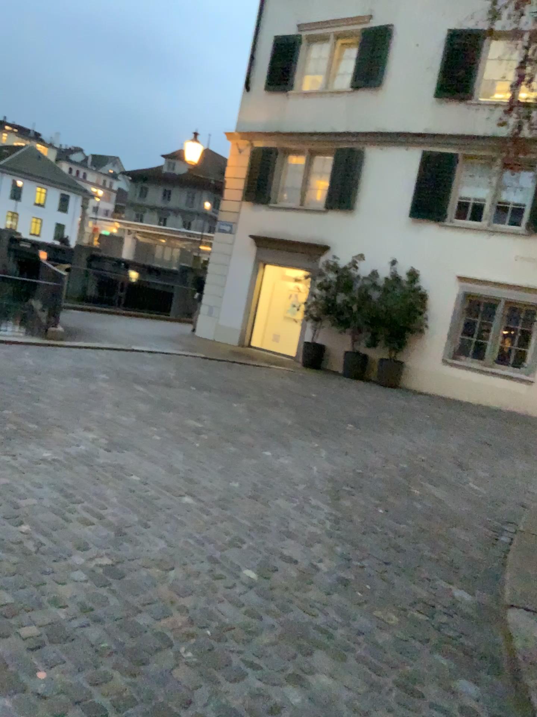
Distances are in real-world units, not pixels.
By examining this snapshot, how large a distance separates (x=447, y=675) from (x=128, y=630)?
124 centimetres

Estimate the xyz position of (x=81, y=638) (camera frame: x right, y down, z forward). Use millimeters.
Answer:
(-666, 1028, 2137)

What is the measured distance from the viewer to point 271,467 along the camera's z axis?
4922mm

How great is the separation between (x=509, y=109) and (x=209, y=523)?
112 inches

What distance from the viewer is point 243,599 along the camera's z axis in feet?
8.61

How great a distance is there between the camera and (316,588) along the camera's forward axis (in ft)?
9.40

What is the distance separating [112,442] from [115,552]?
204cm

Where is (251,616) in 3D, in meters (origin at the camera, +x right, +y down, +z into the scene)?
(-0.07, 1.11, 2.49)

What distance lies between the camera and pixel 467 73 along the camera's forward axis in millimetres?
3168

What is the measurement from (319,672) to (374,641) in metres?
0.39

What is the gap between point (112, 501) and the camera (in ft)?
11.5

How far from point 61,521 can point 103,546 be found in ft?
1.15

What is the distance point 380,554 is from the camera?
3471 millimetres

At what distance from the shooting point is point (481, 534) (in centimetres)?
429

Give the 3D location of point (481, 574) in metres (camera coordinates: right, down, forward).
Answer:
(1.26, 1.32, 3.53)

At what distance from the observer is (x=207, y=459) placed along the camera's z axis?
4.82 m

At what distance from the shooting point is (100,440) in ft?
16.0
